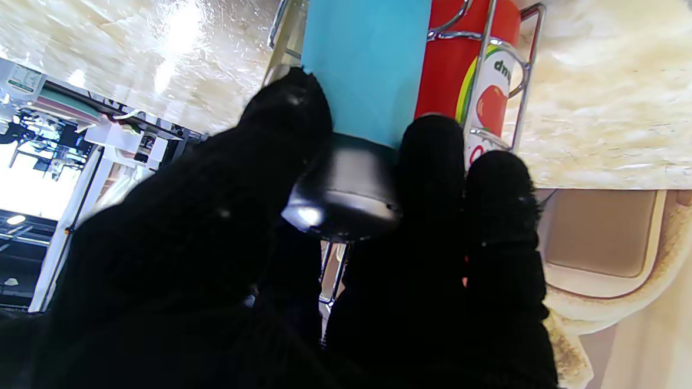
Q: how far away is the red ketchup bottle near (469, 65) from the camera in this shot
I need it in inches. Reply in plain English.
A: The distance from the camera to the red ketchup bottle near (469, 65) is 5.1 inches.
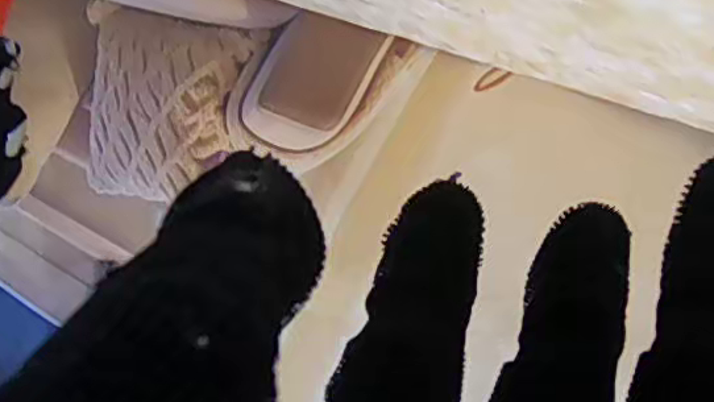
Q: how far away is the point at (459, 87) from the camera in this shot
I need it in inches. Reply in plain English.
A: The distance from the camera to the point at (459, 87) is 20.1 inches.
